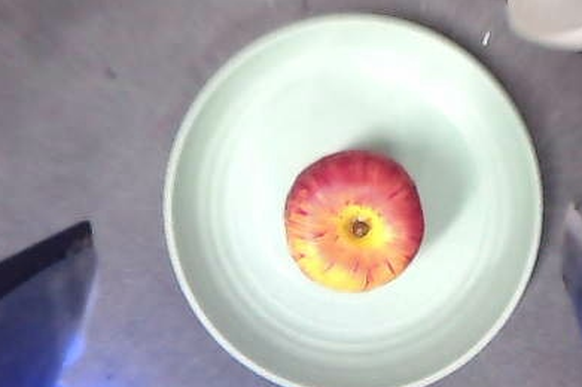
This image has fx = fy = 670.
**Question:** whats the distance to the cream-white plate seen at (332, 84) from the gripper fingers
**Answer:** 25.4 cm.

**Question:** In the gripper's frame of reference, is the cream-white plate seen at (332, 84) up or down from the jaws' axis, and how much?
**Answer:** Down 5.1 cm.

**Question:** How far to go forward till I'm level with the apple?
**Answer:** 16.0 cm.

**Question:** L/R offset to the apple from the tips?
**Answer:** Right 0.8 cm.

